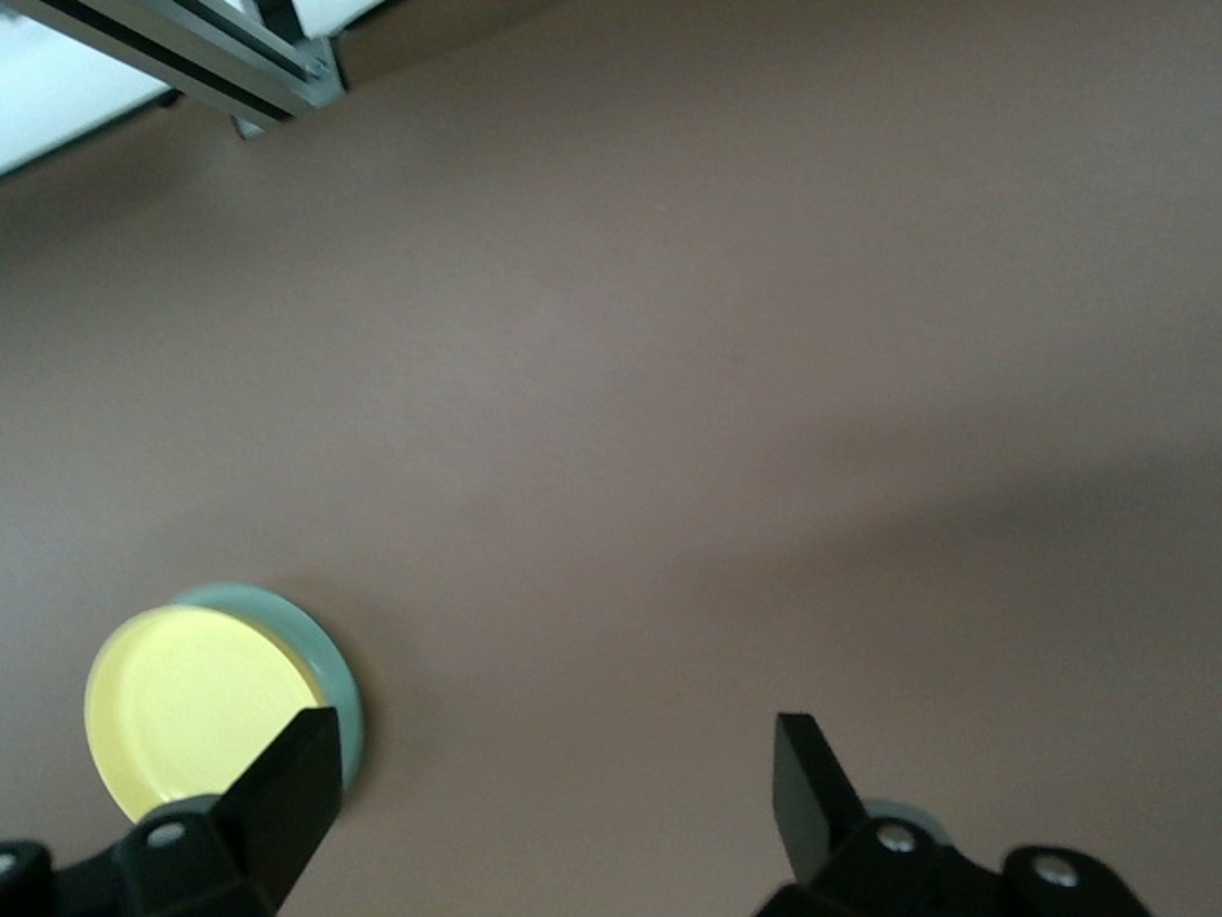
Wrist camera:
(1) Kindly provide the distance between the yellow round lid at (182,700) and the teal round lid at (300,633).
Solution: 9.3 centimetres.
